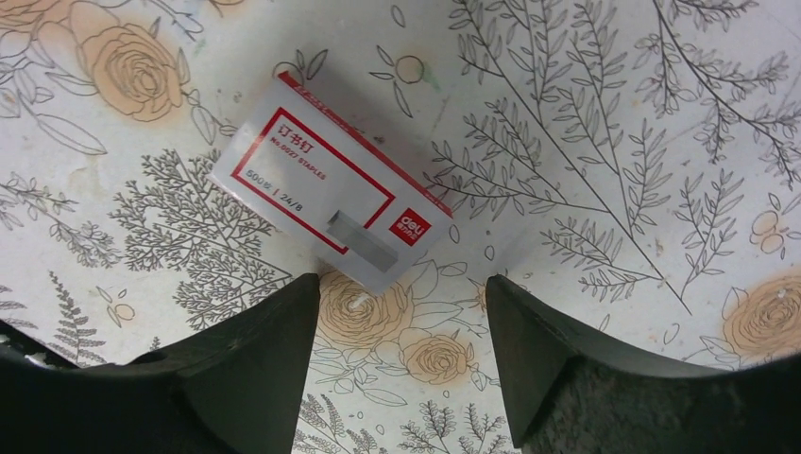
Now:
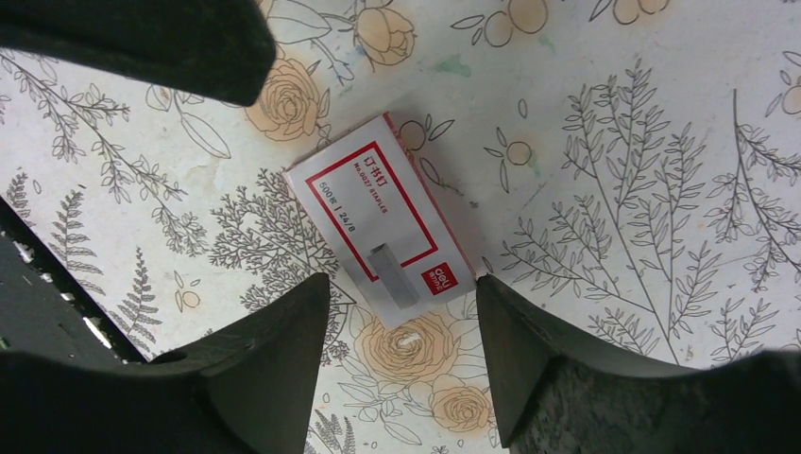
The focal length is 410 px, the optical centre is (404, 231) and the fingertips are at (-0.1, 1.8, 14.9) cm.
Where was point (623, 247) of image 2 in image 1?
[556, 147]
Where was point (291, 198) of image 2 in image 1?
[186, 180]
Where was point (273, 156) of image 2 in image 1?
[150, 139]
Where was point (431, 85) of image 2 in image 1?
[289, 16]
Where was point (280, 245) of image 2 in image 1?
[192, 234]
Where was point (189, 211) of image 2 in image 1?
[86, 220]
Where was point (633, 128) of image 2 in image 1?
[528, 7]
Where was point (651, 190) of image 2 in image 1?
[568, 75]
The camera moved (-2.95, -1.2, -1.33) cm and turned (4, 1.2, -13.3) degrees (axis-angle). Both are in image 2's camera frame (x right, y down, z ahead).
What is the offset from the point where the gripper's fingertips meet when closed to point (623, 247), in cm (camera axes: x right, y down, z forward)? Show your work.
Match in image 1: (556, 147)
Lens distortion: small
With the camera's turn undone = (556, 147) rotated by (-4, -1.2, 13.3) degrees = (557, 212)
Disparity in x = 557 - 623 = -66 px
Pixels from centre = 557 - 404 = 153 px
Depth = (focal length * move right - pixels from centre * move ahead) / disparity = (410 * (-2.95) - 153 * (-1.33)) / (-66) = (-1209.5 - (-203.49)) / (-66) = -1006.01 / (-66) = 15.2 cm
Right of the camera = (x - centre x) * depth / focal length = (623 - 404) * 15.2 / 410 = 8.1 cm
Down from the camera = (y - centre y) * depth / focal length = (247 - 231) * 15.2 / 410 = 0.6 cm
Offset = (right, down, depth) - fingertips = (8.1, 0.6, 15.2) - (-0.1, 1.8, 14.9) = (8.2, -1.2, 0.3) cm
Between the fingers? no
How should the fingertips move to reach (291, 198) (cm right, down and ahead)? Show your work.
Match in image 1: (186, 180)
Lens distortion: small
With the camera's turn undone = (186, 180) rotated by (-4, -1.2, 13.3) degrees = (192, 159)
Disparity in x = 192 - 291 = -99 px
Pixels from centre = 192 - 404 = -212 px
Depth = (focal length * move right - pixels from centre * move ahead) / disparity = (410 * (-2.95) - (-212) * (-1.33)) / (-99) = (-1209.5 - 281.96) / (-99) = -1491.46 / (-99) = 15.1 cm
Right of the camera = (x - centre x) * depth / focal length = (291 - 404) * 15.1 / 410 = -4.2 cm
Down from the camera = (y - centre y) * depth / focal length = (198 - 231) * 15.1 / 410 = -1.2 cm
Offset = (right, down, depth) - fingertips = (-4.2, -1.2, 15.1) - (-0.1, 1.8, 14.9) = (-4.1, -3.0, 0.2) cm
Between the fingers? no
